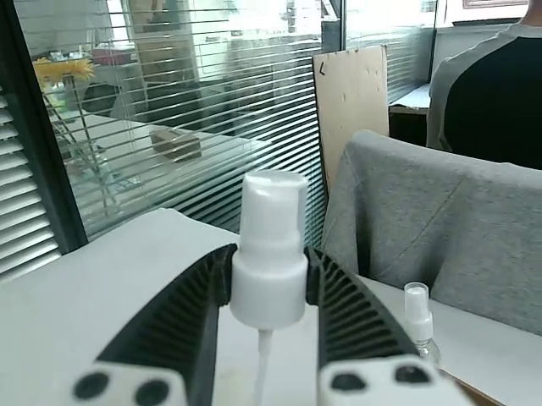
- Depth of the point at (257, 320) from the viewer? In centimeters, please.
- The range from the camera to the point at (257, 320) is 12.7 cm.
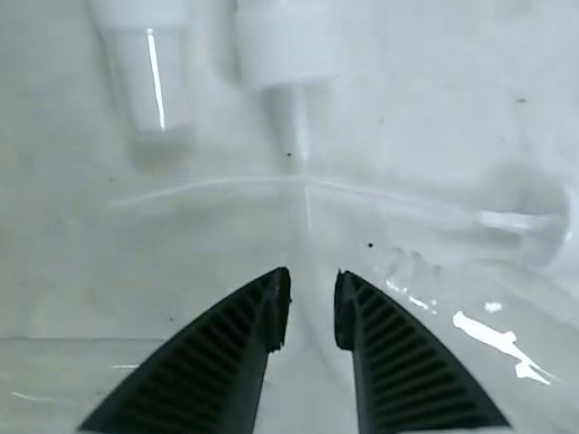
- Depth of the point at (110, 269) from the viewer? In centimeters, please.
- The range from the camera to the point at (110, 269) is 15.2 cm.
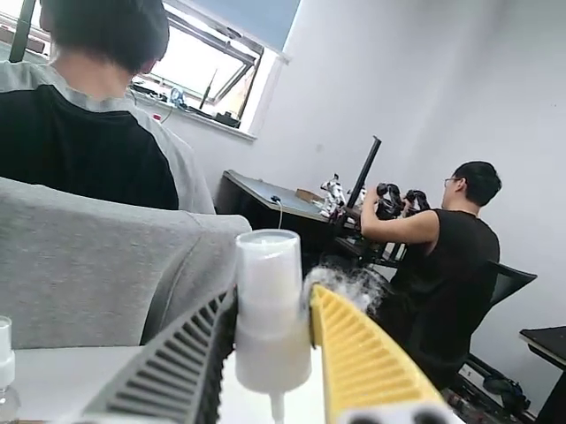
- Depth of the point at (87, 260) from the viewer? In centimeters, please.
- The range from the camera to the point at (87, 260) is 45.2 cm.
